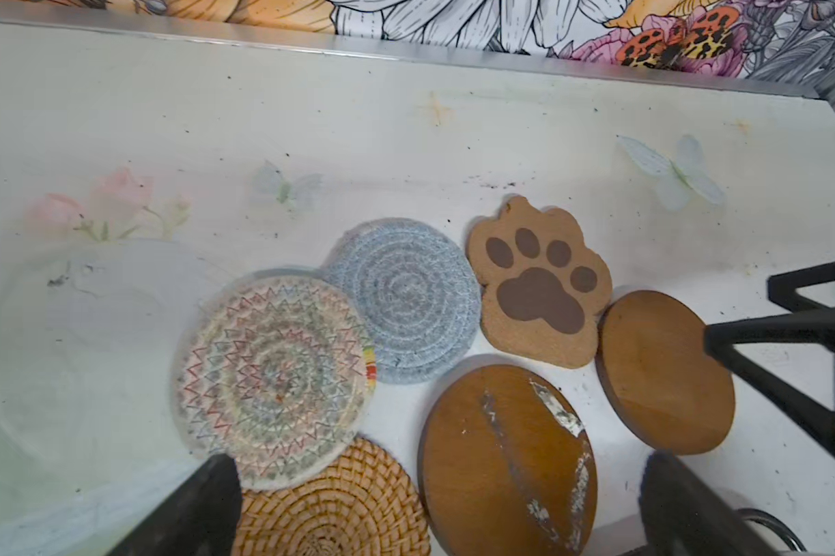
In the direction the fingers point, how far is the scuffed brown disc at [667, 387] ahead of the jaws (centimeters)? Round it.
18 centimeters.

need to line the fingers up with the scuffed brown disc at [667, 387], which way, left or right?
Right.

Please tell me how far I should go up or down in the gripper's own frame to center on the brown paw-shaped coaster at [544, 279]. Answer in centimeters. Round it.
Down 10 centimeters.

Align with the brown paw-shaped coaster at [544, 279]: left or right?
Right.

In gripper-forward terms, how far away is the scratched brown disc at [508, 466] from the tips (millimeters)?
119 millimeters.

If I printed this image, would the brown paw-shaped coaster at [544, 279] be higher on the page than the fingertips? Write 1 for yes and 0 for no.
1.

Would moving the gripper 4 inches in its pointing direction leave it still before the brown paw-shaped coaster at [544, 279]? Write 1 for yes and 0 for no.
1

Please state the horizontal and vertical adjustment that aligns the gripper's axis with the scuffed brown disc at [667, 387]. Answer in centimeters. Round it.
Right 16 centimeters, down 16 centimeters.

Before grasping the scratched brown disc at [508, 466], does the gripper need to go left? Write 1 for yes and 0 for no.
0

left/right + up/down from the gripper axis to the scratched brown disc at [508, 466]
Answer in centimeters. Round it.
Right 4 centimeters, down 15 centimeters.

